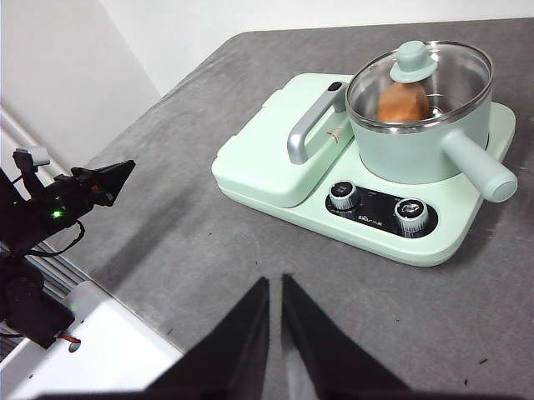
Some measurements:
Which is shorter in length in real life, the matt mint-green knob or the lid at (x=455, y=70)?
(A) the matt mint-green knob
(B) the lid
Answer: (A)
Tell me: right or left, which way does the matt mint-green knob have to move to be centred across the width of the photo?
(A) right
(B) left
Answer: (B)
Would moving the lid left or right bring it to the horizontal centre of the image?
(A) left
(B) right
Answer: (A)
